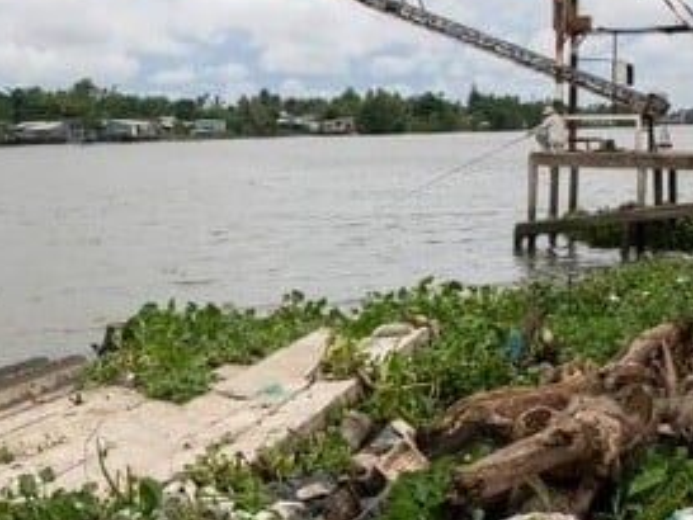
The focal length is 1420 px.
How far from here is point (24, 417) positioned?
33.2ft

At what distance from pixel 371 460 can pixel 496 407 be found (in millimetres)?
753

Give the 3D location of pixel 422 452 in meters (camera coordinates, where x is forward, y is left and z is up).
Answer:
(7.61, -0.40, -1.03)

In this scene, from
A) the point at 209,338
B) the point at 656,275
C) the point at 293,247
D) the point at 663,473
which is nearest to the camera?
the point at 663,473

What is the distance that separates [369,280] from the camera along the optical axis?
81.6 feet

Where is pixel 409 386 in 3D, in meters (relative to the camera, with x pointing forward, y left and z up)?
(9.11, -0.40, -0.81)

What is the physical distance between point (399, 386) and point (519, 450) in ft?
8.41

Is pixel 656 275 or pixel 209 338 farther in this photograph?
pixel 656 275

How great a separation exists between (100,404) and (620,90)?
20.6 meters

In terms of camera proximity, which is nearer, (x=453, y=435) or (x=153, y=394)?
(x=453, y=435)

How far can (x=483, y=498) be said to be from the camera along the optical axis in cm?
642

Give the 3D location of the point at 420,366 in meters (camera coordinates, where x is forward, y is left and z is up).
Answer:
(9.46, -0.48, -0.71)

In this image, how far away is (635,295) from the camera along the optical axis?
44.8 feet

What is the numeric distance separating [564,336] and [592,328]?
1.16 feet

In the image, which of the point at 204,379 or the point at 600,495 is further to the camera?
the point at 204,379

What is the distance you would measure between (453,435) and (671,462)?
1.23m

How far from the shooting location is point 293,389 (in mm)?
9560

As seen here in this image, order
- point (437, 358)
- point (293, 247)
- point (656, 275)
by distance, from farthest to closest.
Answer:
point (293, 247) → point (656, 275) → point (437, 358)

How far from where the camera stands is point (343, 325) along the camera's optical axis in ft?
37.8

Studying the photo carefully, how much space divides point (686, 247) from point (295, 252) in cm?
898

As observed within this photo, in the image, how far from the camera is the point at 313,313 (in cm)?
1341

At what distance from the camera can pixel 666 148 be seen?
2977 centimetres

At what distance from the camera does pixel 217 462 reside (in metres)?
7.29
